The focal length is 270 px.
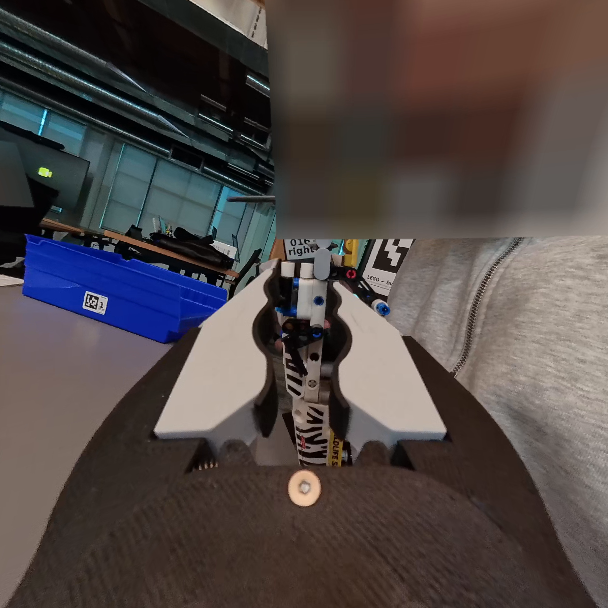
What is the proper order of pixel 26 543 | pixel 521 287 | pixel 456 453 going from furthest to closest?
pixel 521 287
pixel 26 543
pixel 456 453

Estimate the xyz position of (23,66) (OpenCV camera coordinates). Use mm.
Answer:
(-4167, -3536, 4121)

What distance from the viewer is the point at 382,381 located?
0.08 metres

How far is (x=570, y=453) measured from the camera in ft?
0.44

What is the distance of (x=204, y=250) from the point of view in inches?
67.05

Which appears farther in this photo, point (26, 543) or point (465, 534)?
point (26, 543)

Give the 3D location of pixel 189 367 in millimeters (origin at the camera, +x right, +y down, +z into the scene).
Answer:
(-33, 19, 81)

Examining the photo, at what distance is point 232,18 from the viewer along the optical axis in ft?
6.85

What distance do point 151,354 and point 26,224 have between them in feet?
7.85

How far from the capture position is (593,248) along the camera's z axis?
0.482 feet

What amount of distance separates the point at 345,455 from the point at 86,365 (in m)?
0.31

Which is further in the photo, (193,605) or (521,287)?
(521,287)

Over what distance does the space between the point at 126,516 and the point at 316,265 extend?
4.41 inches

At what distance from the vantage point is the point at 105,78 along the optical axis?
3.91m

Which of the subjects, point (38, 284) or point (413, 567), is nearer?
point (413, 567)

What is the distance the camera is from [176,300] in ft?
1.45

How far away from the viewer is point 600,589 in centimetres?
12.9

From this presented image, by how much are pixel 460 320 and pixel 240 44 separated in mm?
2992

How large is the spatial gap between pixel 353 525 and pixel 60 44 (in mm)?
5727

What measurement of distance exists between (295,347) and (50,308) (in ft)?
1.68

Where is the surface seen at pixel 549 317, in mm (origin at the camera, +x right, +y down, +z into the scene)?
(144, 8, 156)

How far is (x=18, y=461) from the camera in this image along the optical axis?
0.17 meters

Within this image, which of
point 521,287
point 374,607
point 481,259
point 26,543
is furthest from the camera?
point 481,259
